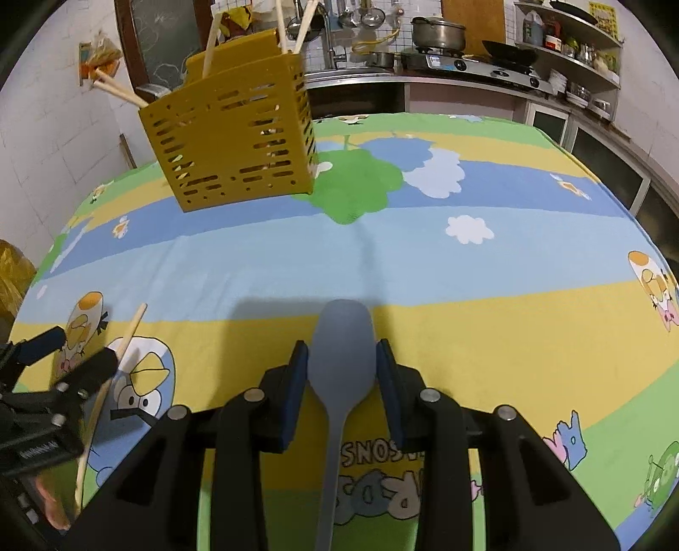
- please estimate depth for pixel 214,173
Answer in cm. Round it. Format: JSON
- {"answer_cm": 21}
- Any grey-blue spoon in view? Format: JSON
- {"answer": true}
- Which one is closer to the lens, pixel 218,289 or pixel 385,358, in this image? Format: JSON
- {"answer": "pixel 385,358"}
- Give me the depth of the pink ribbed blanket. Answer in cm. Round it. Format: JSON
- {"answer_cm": null}
